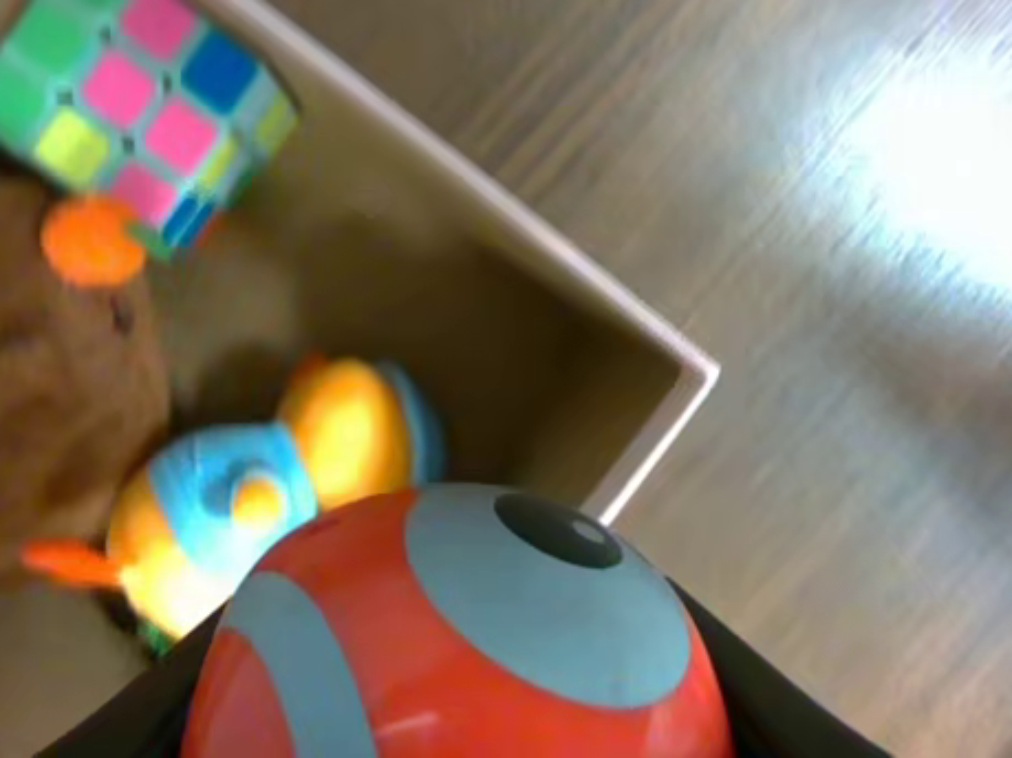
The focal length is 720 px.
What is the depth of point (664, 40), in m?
0.247
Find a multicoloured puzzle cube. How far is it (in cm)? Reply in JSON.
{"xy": [122, 95], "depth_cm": 17.9}
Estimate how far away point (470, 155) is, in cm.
24.7
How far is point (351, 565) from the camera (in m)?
0.066
